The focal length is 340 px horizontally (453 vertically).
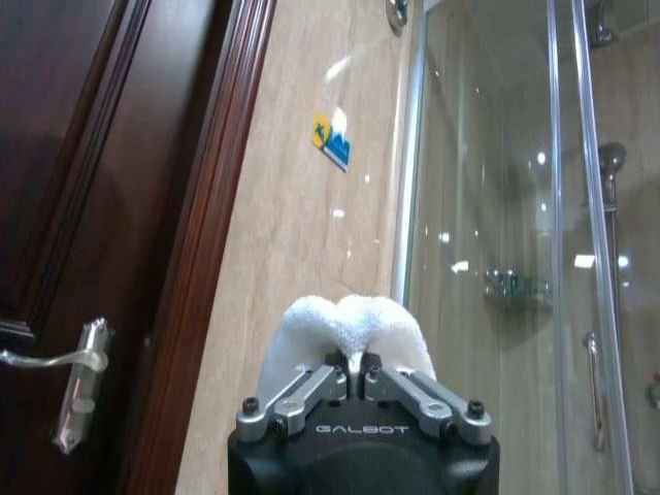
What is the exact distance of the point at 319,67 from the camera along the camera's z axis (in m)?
0.806

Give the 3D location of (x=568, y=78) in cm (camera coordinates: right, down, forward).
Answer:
(54.7, -30.2, 78.5)

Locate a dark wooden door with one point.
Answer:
[72, 207]

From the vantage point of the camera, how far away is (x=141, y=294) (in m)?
0.574

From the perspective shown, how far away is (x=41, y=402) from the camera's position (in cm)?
48.2

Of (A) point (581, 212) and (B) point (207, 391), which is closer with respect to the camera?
(B) point (207, 391)

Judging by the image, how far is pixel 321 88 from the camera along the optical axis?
807 millimetres

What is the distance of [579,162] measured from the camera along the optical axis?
73.9 centimetres

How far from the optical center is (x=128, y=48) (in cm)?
60.5

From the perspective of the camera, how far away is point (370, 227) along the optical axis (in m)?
0.901

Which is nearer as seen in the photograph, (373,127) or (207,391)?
(207,391)

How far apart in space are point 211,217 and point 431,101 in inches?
31.82

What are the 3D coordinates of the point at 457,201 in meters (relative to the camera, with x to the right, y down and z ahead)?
(0.334, -0.101, 0.925)

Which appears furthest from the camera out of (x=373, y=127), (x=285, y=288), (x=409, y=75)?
(x=409, y=75)

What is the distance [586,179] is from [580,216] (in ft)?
0.214

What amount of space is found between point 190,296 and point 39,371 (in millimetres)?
220

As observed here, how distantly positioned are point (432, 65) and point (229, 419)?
1.014 m

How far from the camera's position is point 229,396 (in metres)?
0.580
